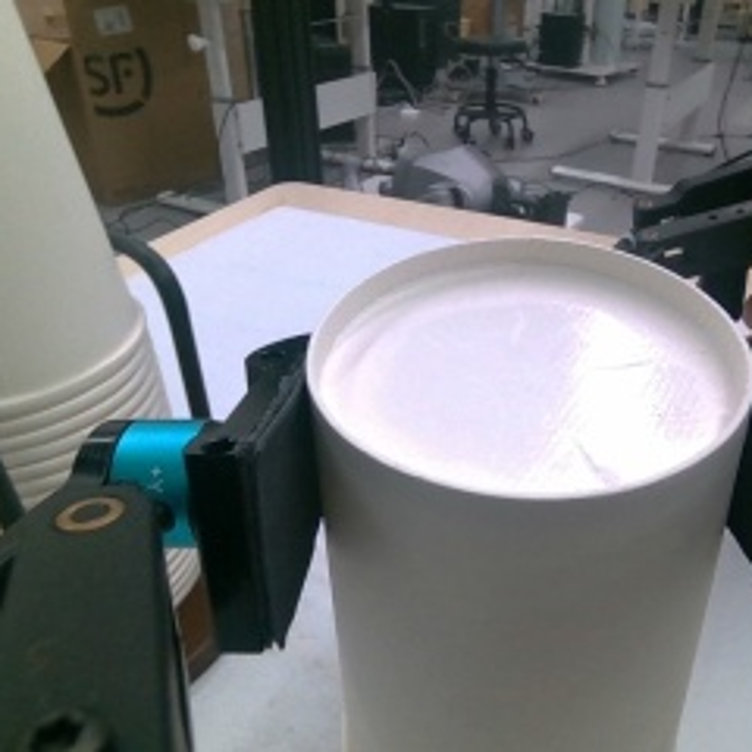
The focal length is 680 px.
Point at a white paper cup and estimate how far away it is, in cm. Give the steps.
Location: (534, 368)
Endpoints: (327, 495), (728, 495)
Apparent size = 728 - 327 = 401 px
Physical size: about 5.0 cm
Depth = focal length * physical size / apparent size = 680 * 5.0 / 401 = 8.5 cm
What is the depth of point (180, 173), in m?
2.59
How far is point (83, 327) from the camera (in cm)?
18.2
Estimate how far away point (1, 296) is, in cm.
16.3
